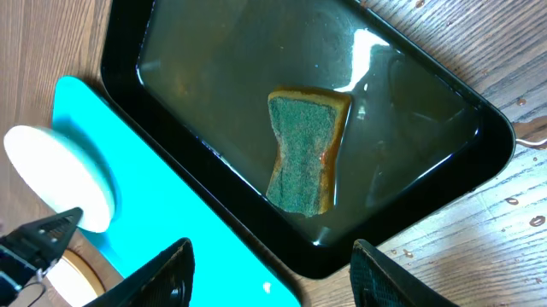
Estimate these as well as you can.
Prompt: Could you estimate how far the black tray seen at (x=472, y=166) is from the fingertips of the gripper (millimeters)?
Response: 139mm away.

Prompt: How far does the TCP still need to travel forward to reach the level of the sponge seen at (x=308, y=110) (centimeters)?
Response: Approximately 11.3cm.

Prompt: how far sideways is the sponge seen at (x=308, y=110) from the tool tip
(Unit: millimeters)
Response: 25mm right, roughly.

